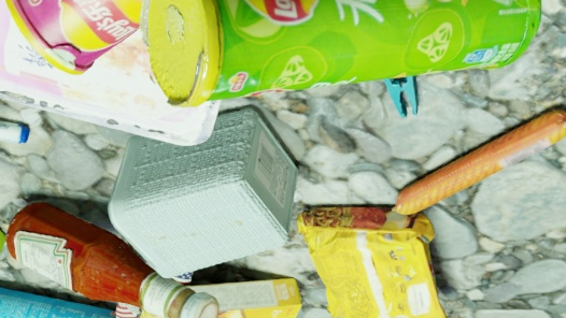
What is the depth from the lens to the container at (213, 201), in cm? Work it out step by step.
Edges: (109, 219), (296, 167)
Real span parallel to the image plane: about 14.6 cm
Apparent span = sqrt((296 - 109)^2 + (219 - 167)^2) = 194 px
Focal length: about 990 px
Depth = focal length * real span / apparent span = 990 * 14.6 / 194 = 74.5 cm
